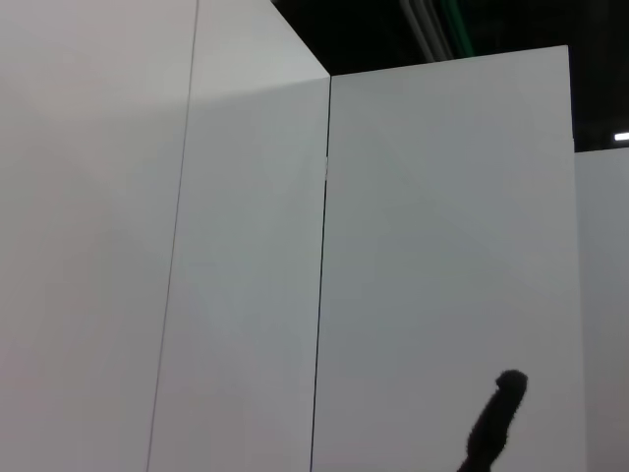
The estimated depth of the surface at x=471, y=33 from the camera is 432.5 cm.
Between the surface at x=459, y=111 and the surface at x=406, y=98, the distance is 9.9 cm.
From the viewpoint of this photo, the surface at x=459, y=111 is 101.3 cm away.
